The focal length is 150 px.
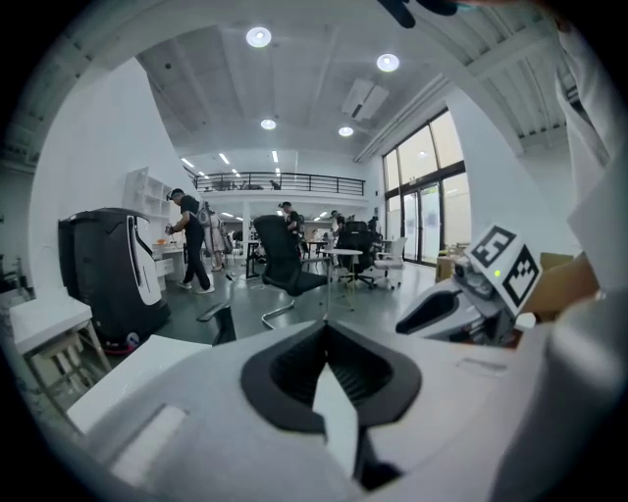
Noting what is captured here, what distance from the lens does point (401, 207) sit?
4.738 m

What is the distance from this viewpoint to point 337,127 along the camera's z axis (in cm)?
460.1

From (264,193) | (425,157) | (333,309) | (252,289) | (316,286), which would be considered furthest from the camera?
(264,193)

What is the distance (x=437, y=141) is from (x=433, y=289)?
5.104m

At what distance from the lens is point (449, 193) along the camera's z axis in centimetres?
295.9

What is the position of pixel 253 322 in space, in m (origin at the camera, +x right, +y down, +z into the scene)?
(-0.666, 0.725, 1.312)

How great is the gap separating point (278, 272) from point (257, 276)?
6.400 ft

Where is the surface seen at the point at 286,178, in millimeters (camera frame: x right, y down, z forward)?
(-1425, -2921, 5670)

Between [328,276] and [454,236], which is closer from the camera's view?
[328,276]

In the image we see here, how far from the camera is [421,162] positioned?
3626 mm

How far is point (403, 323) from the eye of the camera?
0.587 ft

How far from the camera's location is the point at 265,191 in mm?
5078

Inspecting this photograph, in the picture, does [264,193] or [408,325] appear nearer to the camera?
[408,325]

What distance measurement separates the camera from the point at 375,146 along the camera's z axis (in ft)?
15.991

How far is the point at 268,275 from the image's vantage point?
128.0cm

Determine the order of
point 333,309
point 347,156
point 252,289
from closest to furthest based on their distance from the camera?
point 333,309, point 252,289, point 347,156

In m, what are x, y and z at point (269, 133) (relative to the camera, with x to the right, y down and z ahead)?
(-1.989, -4.504, 4.705)

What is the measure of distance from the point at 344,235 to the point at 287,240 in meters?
1.322

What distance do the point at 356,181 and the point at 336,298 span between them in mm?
5775

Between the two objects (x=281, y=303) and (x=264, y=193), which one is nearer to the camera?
(x=281, y=303)

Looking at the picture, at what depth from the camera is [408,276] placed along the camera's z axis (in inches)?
118.96

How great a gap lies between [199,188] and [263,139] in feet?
10.825

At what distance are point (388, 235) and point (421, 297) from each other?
603.7 centimetres
